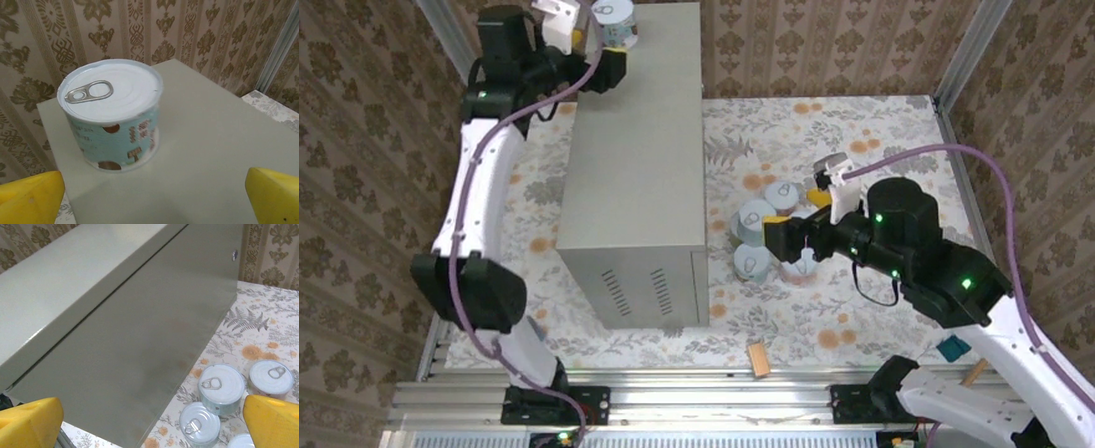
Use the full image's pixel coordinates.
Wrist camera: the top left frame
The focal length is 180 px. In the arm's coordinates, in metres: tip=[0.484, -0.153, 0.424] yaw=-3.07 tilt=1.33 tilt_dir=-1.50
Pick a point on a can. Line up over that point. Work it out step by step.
Can: at (112, 119)
Going straight down, the gripper lands at: (155, 217)
Gap right in the picture ≈ -0.025 m
Gap up in the picture ≈ 0.032 m
Picture right, in the arm's axes = (cos(yaw), sin(yaw)) = (cos(-3.07), sin(-3.07)) = (-0.997, -0.072)
Picture up, in the arm's axes = (-sin(yaw), cos(yaw)) = (0.072, -0.997)
Move = gap right · picture right + gap up · picture up = -0.025 · (-0.997, -0.072) + 0.032 · (0.072, -0.997) = (0.027, -0.030) m
Goal = tip + move = (0.484, -0.153) + (0.027, -0.030) = (0.511, -0.183) m
Distance to move = √(0.027² + (-0.030)²) = 0.040 m
Lined up already (within 0.02 m)? 0.040 ≥ 0.02, so no
